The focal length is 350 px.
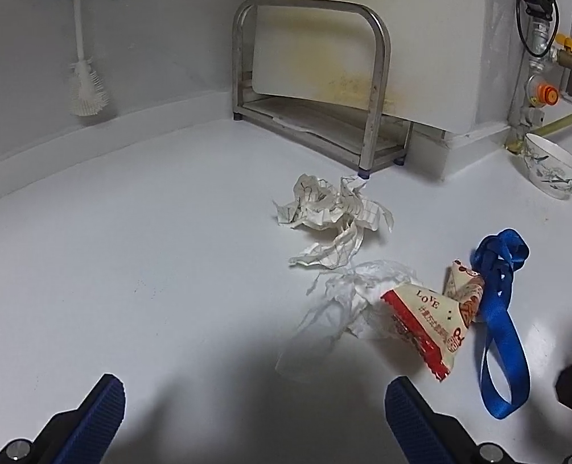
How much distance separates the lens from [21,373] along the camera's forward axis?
5.56 inches

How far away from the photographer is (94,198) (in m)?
0.286

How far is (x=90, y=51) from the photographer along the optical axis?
11.65 inches

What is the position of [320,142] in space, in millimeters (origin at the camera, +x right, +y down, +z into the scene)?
(38, -98, 370)

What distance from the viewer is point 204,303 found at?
7.76 inches

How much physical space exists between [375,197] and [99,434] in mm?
289

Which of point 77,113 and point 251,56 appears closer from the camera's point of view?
point 77,113

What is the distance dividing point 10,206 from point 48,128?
9.5 cm

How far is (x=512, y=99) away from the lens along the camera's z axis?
483 mm

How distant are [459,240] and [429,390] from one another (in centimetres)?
15.7

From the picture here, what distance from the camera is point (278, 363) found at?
170 millimetres

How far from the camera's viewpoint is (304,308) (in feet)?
0.659

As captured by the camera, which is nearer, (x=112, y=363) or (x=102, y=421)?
(x=102, y=421)

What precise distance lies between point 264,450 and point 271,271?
0.382ft

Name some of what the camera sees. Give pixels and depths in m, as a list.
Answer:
- glossy white counter [28, 300]: 0.184 m

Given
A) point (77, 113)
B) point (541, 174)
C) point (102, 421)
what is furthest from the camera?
point (541, 174)

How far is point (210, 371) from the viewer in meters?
0.161

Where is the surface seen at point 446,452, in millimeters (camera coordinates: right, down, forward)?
(41, 51, 65)
